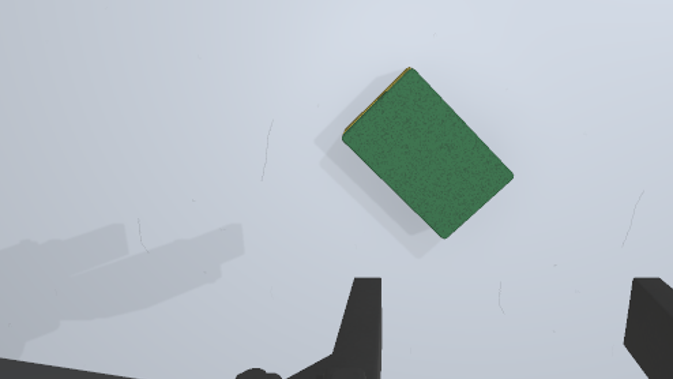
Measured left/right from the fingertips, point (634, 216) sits 0.13 m right.
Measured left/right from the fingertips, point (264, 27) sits 0.10 m left.
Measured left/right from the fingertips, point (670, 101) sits 0.14 m right.
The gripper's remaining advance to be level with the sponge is 0.16 m.
